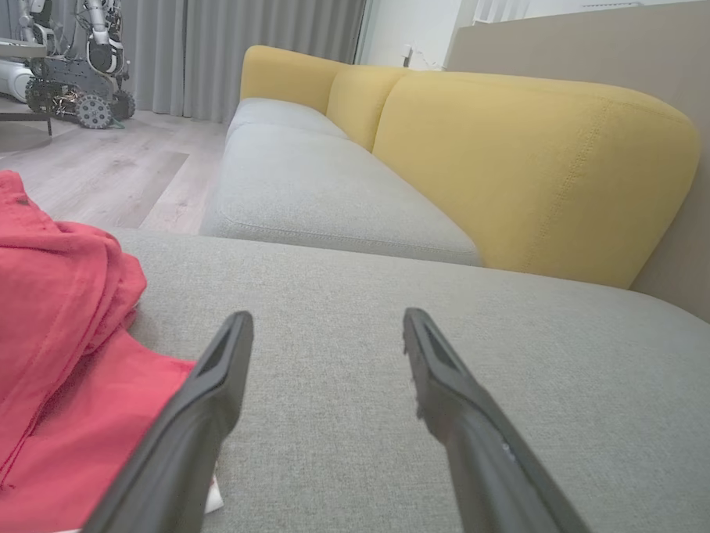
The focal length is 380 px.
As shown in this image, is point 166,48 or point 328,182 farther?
point 166,48

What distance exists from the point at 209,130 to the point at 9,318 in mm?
3188

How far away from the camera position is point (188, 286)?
1.179ft

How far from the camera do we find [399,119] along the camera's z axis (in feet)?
4.813

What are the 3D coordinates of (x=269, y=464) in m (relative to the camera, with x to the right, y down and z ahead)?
(-0.051, 0.119, 0.219)

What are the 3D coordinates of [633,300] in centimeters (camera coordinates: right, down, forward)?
(45.3, 5.7, 64.3)

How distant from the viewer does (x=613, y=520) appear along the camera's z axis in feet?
0.810

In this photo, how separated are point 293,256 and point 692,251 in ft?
2.661

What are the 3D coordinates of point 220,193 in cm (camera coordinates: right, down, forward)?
(-27.6, -15.0, 77.5)

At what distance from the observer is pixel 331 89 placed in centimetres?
267.2

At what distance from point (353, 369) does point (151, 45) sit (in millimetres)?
3693

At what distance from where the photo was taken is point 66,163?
1.644m

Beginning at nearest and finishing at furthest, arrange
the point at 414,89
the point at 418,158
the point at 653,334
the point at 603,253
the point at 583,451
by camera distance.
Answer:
the point at 583,451 → the point at 653,334 → the point at 603,253 → the point at 418,158 → the point at 414,89

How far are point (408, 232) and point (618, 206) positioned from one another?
39.6cm

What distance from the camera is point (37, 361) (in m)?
0.184

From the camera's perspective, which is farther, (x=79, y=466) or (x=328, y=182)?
(x=328, y=182)

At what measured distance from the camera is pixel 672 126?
28.50 inches

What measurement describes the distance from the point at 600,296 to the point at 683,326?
0.385 feet

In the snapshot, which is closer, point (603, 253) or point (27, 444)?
point (27, 444)

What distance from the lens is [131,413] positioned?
0.635 feet

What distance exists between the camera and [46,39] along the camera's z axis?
2538 mm

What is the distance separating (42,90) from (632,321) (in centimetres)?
314.7

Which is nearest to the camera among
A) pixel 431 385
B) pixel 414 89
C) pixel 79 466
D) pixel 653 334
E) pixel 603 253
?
pixel 431 385
